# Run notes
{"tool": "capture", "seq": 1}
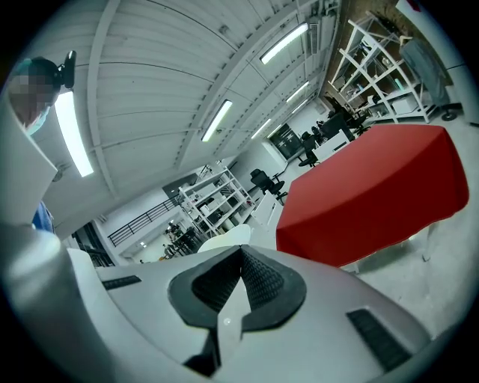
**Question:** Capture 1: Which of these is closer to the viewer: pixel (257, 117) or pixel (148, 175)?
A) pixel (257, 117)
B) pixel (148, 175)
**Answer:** B) pixel (148, 175)

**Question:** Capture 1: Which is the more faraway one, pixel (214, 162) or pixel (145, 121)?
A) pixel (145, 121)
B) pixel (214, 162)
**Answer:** B) pixel (214, 162)

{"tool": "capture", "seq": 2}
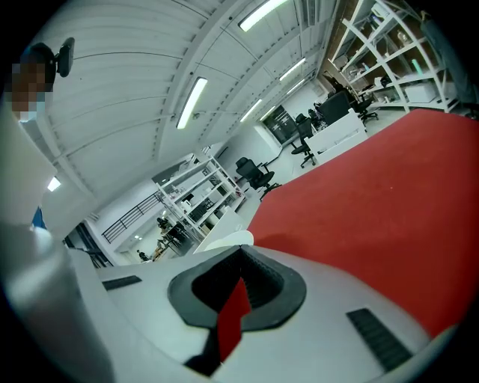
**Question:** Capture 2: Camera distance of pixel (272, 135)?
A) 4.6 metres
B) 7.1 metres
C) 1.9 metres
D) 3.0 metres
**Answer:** A) 4.6 metres

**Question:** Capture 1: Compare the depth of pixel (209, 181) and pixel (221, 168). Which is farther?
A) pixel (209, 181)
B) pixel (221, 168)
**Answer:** B) pixel (221, 168)

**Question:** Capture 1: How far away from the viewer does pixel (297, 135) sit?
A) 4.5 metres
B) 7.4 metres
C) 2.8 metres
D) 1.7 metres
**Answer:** A) 4.5 metres

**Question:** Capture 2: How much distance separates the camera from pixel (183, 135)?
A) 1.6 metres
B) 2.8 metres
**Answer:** B) 2.8 metres

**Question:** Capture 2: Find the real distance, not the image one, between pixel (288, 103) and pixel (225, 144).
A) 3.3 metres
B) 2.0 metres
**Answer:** A) 3.3 metres

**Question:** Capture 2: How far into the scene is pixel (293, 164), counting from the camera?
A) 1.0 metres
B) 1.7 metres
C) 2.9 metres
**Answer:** C) 2.9 metres

